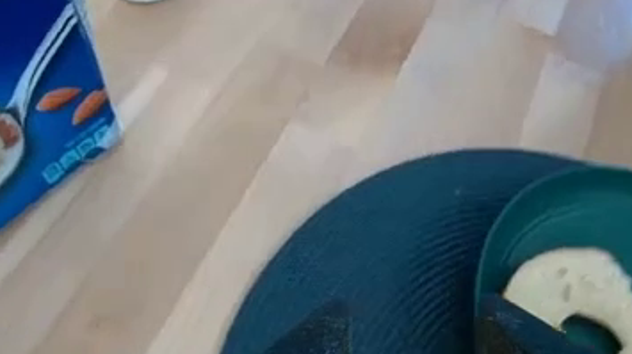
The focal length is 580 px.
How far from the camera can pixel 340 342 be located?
84mm

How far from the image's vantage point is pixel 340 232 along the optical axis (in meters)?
0.335

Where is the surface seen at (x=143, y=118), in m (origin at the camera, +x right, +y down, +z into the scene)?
(-0.104, -0.035, 0.360)

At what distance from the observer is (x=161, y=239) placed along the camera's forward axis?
0.324 m

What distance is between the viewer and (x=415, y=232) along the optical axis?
1.117 ft

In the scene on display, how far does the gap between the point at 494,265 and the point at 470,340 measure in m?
0.044

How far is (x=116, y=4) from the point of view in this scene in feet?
1.312

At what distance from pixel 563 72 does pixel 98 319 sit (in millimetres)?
356

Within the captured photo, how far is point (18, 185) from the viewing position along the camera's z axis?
303 mm

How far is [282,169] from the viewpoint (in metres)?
0.355

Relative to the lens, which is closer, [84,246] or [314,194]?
[84,246]

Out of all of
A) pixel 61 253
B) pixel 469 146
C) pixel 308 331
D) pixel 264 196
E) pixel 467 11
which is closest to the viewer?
pixel 308 331

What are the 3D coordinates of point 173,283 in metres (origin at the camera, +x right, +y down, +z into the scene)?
(-0.076, 0.058, 0.313)

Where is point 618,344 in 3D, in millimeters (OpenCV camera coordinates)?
(172, 95, 310)

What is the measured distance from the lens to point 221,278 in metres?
0.317

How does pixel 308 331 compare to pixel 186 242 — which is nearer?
pixel 308 331

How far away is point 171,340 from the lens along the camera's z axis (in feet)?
0.977

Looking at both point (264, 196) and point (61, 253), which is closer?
point (61, 253)

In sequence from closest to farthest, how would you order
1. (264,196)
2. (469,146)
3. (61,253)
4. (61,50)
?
1. (61,50)
2. (61,253)
3. (264,196)
4. (469,146)

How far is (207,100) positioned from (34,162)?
4.31 inches

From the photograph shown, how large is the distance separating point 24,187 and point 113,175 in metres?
0.047

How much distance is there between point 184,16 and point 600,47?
1.032 ft

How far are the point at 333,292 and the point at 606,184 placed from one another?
182 millimetres
